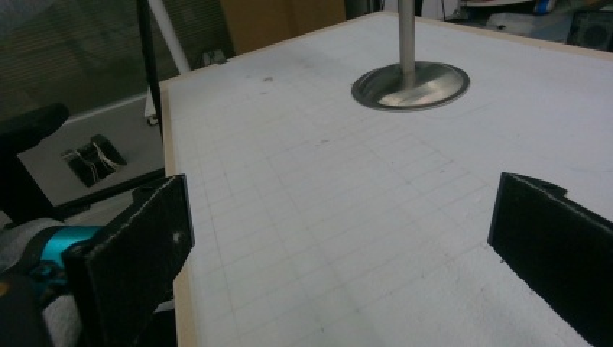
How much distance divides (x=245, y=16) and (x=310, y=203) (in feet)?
6.422

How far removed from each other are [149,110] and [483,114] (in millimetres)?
2354

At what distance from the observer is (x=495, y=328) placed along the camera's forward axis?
162mm

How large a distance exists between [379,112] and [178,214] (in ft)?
1.047

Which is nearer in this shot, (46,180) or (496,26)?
(46,180)

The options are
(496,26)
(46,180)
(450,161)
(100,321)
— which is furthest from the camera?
(496,26)

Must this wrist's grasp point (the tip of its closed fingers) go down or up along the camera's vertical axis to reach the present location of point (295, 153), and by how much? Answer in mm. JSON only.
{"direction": "up", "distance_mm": 29}

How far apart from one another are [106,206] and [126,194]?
100 millimetres

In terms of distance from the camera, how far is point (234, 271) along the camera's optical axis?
0.759 ft

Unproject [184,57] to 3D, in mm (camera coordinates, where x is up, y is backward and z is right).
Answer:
(894, -2397, -932)

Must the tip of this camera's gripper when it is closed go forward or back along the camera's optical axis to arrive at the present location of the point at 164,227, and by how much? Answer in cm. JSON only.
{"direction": "back", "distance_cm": 3.5}

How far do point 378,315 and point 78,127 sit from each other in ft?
9.450

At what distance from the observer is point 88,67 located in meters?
2.474

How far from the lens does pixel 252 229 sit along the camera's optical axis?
0.858 feet

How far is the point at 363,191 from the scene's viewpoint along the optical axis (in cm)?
27.0

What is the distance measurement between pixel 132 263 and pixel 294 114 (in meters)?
0.356

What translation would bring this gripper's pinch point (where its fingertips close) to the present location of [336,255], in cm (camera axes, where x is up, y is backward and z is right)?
(-5.0, -11.2, 1.3)

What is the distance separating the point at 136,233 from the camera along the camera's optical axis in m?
0.066

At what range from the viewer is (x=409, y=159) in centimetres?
29.2

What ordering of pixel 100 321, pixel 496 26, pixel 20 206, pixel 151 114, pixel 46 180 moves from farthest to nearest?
pixel 496 26 → pixel 151 114 → pixel 46 180 → pixel 20 206 → pixel 100 321

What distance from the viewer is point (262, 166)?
0.329 meters

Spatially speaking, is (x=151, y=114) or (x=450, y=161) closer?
(x=450, y=161)

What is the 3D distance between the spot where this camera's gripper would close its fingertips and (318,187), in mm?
173

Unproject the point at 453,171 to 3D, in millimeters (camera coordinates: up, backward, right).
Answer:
(2, -269, 127)

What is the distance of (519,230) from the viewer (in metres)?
0.081

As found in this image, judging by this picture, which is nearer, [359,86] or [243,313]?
[243,313]

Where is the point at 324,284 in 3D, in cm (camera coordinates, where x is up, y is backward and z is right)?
(-7.3, -20.8, 1.2)
